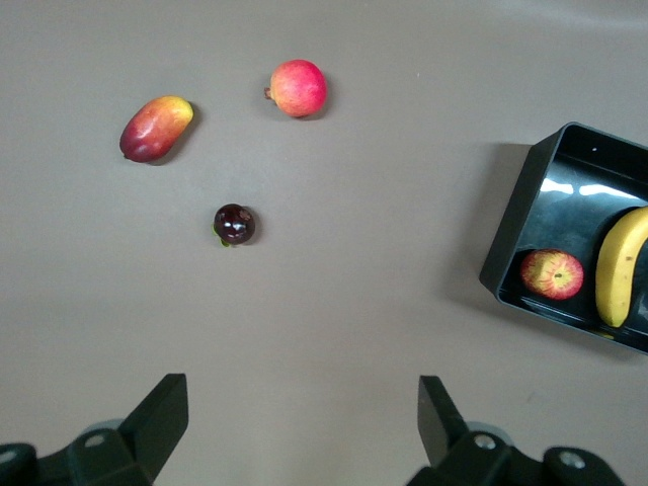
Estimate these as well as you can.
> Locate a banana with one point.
(x=620, y=268)
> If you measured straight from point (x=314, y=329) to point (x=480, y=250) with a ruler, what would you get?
Approx. 11.2 inches.
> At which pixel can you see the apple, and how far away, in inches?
(x=552, y=274), 20.9 inches
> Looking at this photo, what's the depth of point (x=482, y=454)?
Approx. 3.9 inches.
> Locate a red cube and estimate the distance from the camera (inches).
This image doesn't seem to have a red cube in it.
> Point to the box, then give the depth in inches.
(x=527, y=212), 19.6 inches
